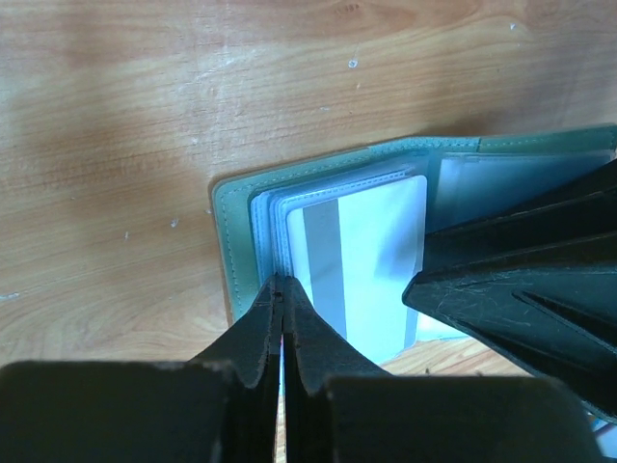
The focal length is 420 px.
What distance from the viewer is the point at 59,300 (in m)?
0.123

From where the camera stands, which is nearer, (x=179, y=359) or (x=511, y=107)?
(x=179, y=359)

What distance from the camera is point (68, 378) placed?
0.103 feet

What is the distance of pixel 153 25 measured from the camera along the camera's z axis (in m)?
0.103

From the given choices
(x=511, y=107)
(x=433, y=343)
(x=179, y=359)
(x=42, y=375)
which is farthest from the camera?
(x=433, y=343)

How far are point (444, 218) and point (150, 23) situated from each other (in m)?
0.123

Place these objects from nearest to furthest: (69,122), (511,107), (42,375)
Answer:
(42,375) < (69,122) < (511,107)

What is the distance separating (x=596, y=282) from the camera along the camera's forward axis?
0.127 m

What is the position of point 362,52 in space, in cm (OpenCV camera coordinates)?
(1.7, -5.7, 13.3)

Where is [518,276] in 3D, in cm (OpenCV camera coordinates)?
(6.5, 1.4, 13.3)

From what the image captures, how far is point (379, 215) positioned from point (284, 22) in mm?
71

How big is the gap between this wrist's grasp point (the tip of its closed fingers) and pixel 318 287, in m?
0.014

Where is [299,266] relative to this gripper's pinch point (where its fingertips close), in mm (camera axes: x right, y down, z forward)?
(6, -7, -3)

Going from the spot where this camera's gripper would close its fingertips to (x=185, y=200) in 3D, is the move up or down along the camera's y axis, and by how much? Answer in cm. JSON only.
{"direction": "up", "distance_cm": 2.9}

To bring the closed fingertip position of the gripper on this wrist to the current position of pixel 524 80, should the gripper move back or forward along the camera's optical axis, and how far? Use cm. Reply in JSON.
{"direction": "forward", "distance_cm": 2.5}

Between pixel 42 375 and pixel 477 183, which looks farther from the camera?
pixel 477 183

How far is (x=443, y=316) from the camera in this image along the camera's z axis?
0.502 ft

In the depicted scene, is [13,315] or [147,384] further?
[13,315]

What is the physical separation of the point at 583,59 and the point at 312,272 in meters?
0.151

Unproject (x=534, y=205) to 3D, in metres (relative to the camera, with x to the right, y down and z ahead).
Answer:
(0.081, -0.009, 0.154)

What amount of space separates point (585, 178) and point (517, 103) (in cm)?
4.4

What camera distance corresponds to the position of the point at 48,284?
0.391 feet

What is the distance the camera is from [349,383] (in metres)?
0.032

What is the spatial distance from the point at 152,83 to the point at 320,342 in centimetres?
7.9

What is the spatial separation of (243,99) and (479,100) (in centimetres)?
9.8

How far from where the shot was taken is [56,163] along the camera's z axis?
0.348ft

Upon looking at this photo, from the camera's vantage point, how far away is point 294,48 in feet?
0.402
